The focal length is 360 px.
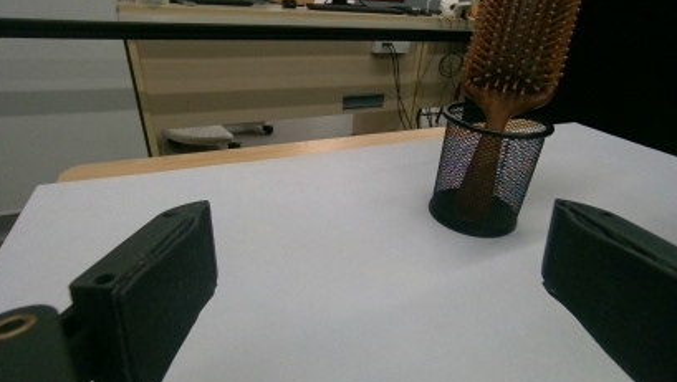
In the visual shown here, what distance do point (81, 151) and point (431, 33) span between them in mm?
1283

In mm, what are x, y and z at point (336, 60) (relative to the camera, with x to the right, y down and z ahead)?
(-7, -542, 1492)

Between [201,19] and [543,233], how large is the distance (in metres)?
1.224

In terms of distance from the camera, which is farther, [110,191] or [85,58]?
[85,58]

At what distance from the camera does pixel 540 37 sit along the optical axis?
0.302m

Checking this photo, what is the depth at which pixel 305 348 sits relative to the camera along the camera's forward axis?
20.8 cm

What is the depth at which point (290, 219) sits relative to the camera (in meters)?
0.328

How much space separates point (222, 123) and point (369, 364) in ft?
4.504

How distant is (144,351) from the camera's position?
63 mm

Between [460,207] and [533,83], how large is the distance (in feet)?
0.405

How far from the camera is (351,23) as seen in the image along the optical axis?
1313mm

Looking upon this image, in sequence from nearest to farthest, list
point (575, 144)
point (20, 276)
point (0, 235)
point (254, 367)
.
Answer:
point (254, 367) → point (20, 276) → point (575, 144) → point (0, 235)

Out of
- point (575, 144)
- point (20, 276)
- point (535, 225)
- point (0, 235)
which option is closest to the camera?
point (20, 276)

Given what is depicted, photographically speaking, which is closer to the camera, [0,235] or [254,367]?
[254,367]

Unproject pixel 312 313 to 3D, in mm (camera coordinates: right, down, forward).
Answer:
(-17, 79, 231)

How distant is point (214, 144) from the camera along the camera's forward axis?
74.85 inches

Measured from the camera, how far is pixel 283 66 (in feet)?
4.662

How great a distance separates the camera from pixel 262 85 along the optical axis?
1.422 metres

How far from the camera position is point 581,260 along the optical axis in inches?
3.15

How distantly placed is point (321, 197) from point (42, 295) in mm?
229

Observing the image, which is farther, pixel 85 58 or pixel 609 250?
pixel 85 58

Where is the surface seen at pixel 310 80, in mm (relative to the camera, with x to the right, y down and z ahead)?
(-116, -459, 1490)

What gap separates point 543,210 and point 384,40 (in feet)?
3.248
